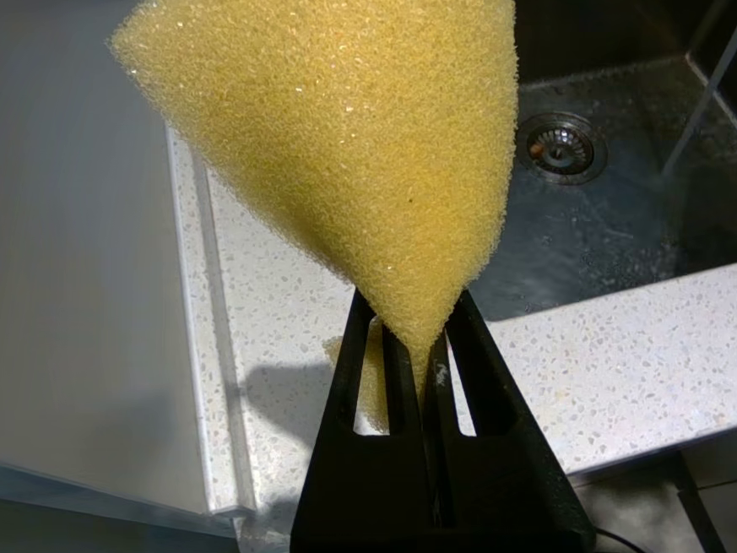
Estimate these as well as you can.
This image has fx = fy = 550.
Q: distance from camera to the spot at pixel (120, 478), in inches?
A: 6.9
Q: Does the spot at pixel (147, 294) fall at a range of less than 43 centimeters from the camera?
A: Yep.
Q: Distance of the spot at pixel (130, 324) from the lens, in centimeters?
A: 21.2
